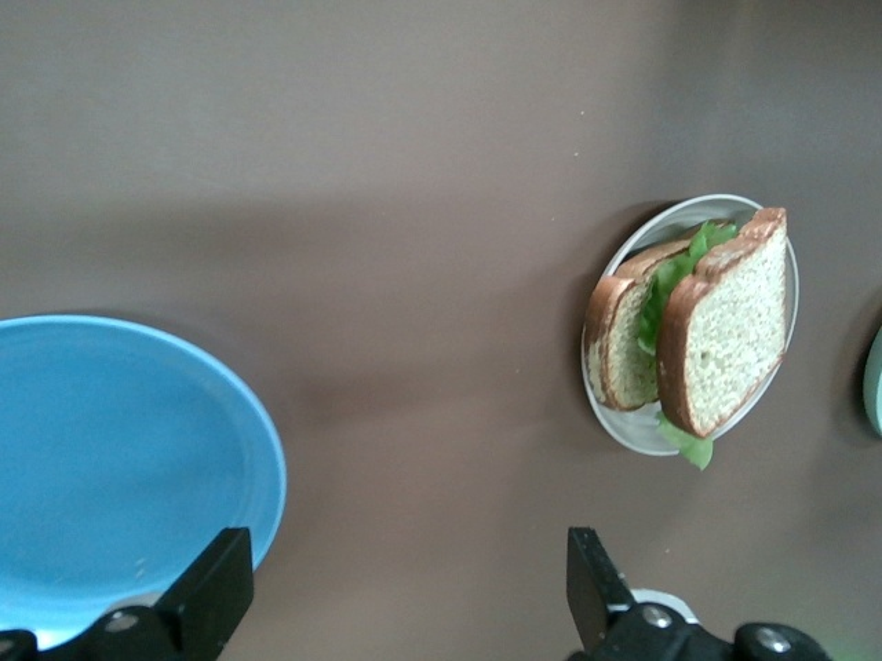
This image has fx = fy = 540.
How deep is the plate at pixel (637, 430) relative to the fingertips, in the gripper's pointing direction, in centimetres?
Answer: Looks like 23.8 cm.
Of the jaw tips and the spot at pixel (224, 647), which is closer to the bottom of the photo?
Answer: The spot at pixel (224, 647) is closer to the bottom edge than the jaw tips.
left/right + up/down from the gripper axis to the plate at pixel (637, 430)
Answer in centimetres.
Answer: The gripper should go 15.5 cm right and 3.0 cm down.
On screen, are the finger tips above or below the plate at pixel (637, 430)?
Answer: In the picture, the finger tips are below the plate at pixel (637, 430).
